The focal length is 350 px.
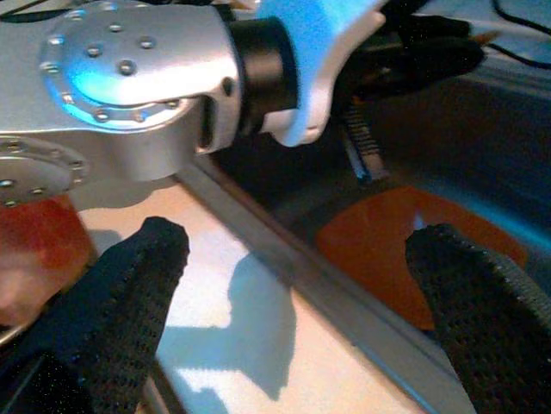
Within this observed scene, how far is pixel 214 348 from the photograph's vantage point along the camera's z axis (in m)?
0.15

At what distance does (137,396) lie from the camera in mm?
72

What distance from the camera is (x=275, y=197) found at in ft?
1.44

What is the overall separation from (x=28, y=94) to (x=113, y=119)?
2.6 centimetres

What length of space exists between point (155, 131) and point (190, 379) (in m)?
0.10

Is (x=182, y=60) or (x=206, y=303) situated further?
(x=206, y=303)

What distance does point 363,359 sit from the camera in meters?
0.14

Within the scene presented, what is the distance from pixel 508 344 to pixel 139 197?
225 mm

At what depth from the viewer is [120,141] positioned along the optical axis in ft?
0.38

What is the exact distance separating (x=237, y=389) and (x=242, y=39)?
137 mm

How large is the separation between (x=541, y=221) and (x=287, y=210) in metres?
0.30

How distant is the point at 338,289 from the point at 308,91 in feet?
0.32

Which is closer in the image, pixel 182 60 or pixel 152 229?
pixel 152 229

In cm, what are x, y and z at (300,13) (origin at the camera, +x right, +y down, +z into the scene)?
(0.9, -6.6, 12.1)

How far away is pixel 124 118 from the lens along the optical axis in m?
0.11

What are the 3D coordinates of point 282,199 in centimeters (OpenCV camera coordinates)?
(0.9, -0.3, 44.7)

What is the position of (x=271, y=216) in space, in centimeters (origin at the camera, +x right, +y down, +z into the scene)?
(-0.3, 1.0, 21.9)

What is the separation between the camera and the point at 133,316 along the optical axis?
6.8cm

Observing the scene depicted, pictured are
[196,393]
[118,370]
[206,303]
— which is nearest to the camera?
[118,370]

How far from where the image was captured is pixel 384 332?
154 millimetres

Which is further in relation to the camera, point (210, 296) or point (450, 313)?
point (210, 296)

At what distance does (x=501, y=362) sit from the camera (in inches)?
2.64

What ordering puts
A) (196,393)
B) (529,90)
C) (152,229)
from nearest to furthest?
(152,229)
(196,393)
(529,90)
